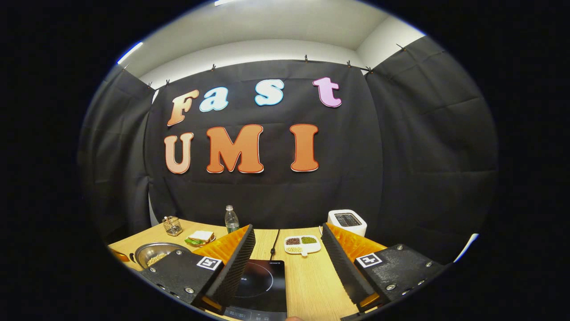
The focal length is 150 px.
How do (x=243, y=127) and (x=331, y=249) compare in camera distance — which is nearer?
(x=331, y=249)

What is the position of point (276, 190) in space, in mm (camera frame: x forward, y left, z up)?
(805, 53, -172)

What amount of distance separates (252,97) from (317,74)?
53.1cm

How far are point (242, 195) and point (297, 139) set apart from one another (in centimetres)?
49.6

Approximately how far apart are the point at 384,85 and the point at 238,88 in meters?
1.09

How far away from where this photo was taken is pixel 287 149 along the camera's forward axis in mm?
814

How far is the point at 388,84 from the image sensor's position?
667mm

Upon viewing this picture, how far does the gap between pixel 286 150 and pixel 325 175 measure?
0.923 ft

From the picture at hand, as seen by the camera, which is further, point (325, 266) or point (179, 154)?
point (179, 154)

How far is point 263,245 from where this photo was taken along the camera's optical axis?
1.844 feet

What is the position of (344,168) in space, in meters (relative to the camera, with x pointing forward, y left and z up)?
(0.813, -0.360, -0.032)

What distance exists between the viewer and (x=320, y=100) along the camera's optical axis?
32.64 inches

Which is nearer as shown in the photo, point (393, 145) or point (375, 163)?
point (393, 145)

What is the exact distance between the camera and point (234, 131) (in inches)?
31.80

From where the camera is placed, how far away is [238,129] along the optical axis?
809mm

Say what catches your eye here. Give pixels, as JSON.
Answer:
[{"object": "pot", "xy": [156, 254]}]

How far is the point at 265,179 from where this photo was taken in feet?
2.64

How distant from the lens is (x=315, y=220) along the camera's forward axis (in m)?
0.81
